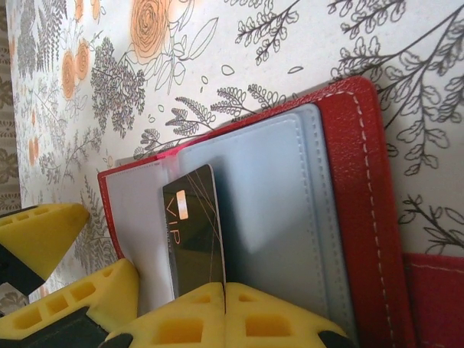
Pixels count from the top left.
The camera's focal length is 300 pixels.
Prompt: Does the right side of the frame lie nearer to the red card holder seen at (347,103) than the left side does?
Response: yes

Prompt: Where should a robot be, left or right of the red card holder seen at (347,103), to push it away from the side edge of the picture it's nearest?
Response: right

